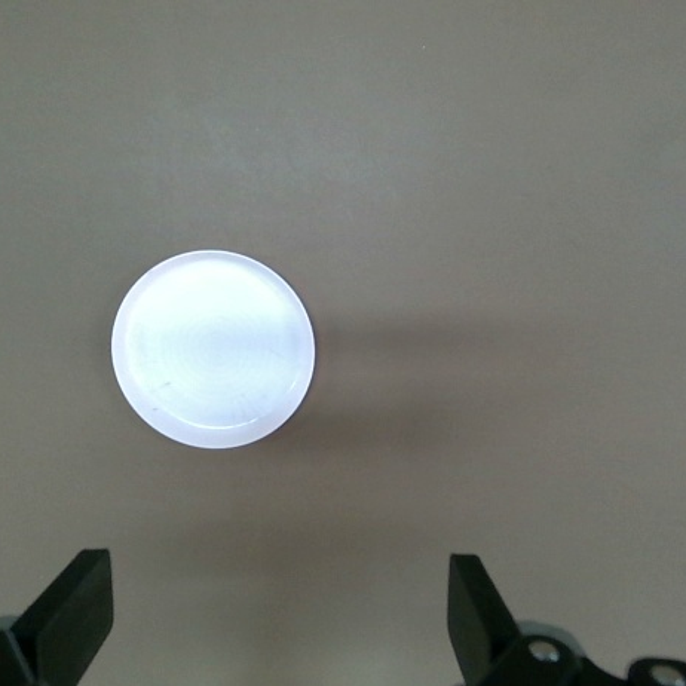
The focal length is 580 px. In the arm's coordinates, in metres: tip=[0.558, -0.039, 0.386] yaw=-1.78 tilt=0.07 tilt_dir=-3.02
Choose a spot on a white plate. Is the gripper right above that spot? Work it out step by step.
White plate: pixel (211, 337)
Where the gripper would land: (298, 350)
Offset right in the picture ≈ -0.081 m
Offset up in the picture ≈ 0.012 m
Picture right, in the arm's axes = (cos(yaw), sin(yaw)) = (cos(-1.78), sin(-1.78)) = (-0.208, -0.978)
Picture up, in the arm's axes = (-sin(yaw), cos(yaw)) = (0.978, -0.208)
Move = offset right × picture right + offset up × picture up = -0.081 × (-0.208, -0.978) + 0.012 × (0.978, -0.208) = (0.029, 0.077) m
Target = tip + move = (0.558, -0.039) + (0.029, 0.077) = (0.587, 0.038) m
Distance to move = √(0.029² + 0.077²) = 0.082 m
Lined up (within 0.02 m)? 0.082 ≥ 0.02, so no
